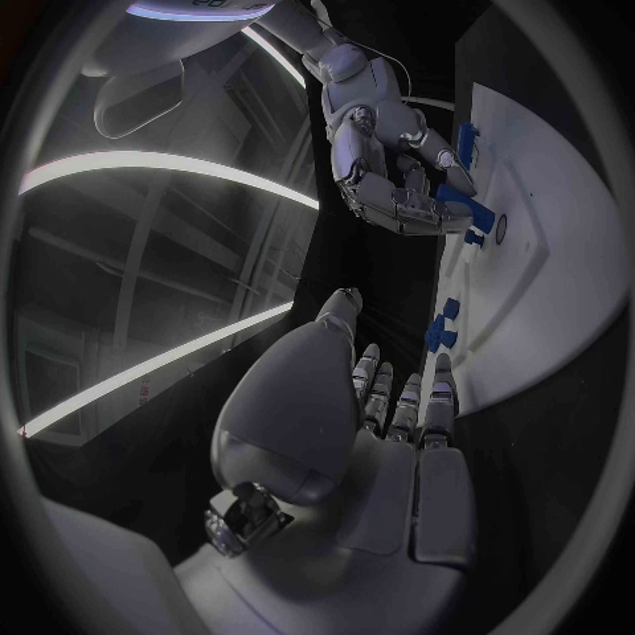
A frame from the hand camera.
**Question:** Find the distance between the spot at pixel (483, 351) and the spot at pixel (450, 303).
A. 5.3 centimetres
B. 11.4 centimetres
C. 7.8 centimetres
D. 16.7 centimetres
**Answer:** C. 7.8 centimetres

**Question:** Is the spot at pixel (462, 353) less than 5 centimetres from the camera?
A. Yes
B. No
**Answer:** B. No

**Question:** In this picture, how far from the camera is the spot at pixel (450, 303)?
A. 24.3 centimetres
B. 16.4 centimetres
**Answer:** B. 16.4 centimetres

